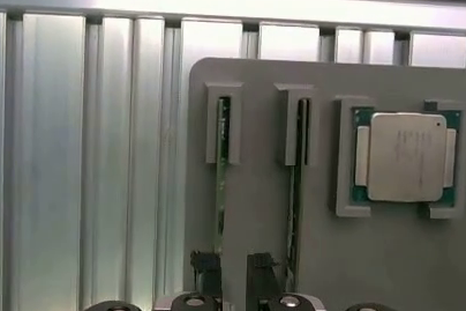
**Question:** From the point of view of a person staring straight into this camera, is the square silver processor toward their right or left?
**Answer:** Left

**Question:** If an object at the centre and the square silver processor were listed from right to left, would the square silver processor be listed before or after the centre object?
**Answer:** Before

